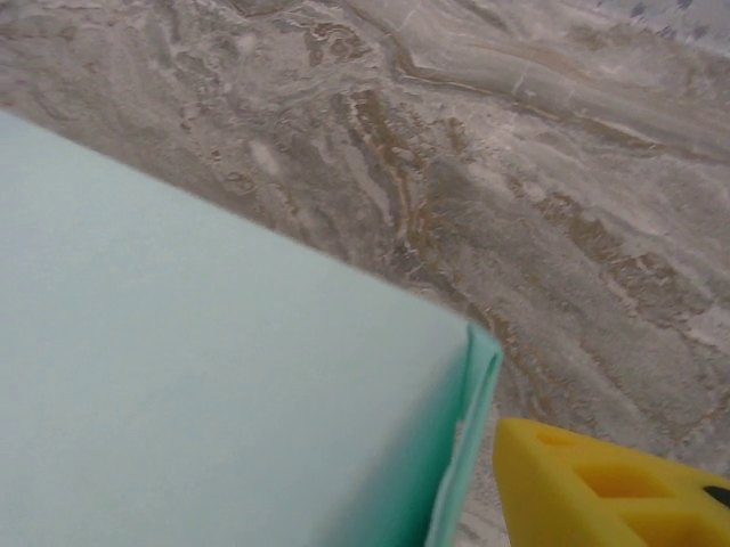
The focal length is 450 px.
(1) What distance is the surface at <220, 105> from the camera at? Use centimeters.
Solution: The depth is 32.7 cm.
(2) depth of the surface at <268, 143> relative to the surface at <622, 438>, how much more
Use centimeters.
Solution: by 6.8 cm
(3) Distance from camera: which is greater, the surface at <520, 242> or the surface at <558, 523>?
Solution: The surface at <520, 242> is more distant.
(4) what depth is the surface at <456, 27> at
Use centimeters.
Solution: Depth: 36.2 cm.
